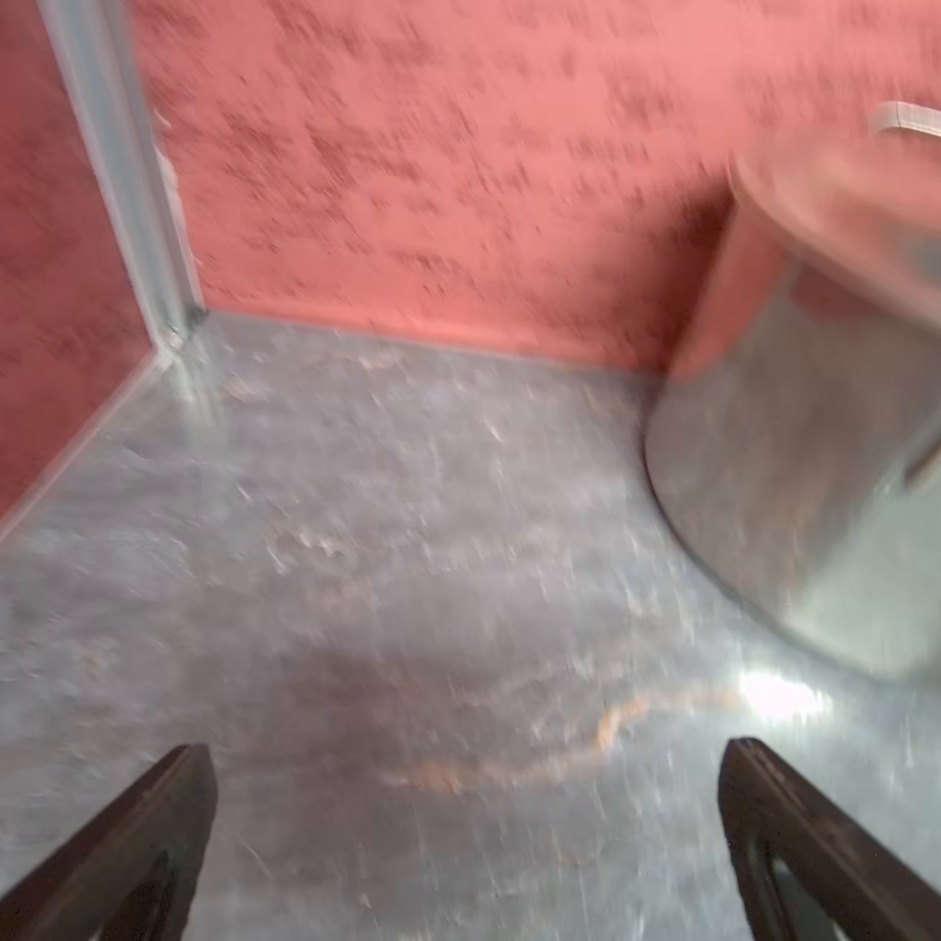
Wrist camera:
Is the pot at (x=902, y=488) at a distance of less than 0.09m from the tips of the gripper fingers?

No

